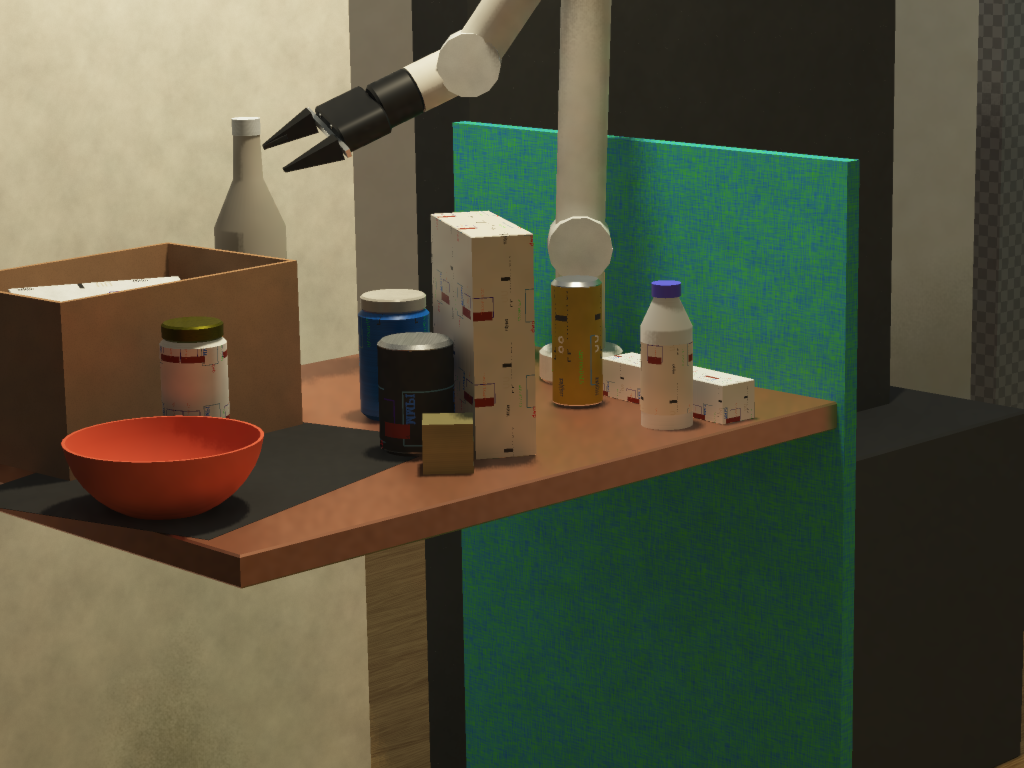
Tell me the distance from the viewpoint to the can near (x=577, y=341).
(A) 2.63 metres (B) 1.30 metres (C) 10.67 metres (D) 5.30 metres
(A)
depth of the block near (x=447, y=443)
(A) 1.50 metres (B) 0.94 metres (C) 2.38 metres
(C)
For this image, determine the depth of the spot at pixel (x=441, y=320).
(A) 4.49 metres (B) 7.98 metres (C) 14.17 metres (D) 2.53 metres
(D)
Checking: how far is the spot at pixel (x=499, y=51) from the can near (x=577, y=341)?
(A) 0.71 metres (B) 0.36 metres (C) 2.84 metres (D) 1.42 metres
(B)
Q: distance between the spot at pixel (x=62, y=24) and the box near (x=488, y=326)?
(A) 0.75 metres (B) 1.47 metres
(A)
From this vantage point, how far off is the bottle near (x=666, y=360)?
(A) 0.55 metres (B) 0.25 metres (C) 2.53 metres (D) 1.17 metres
(C)
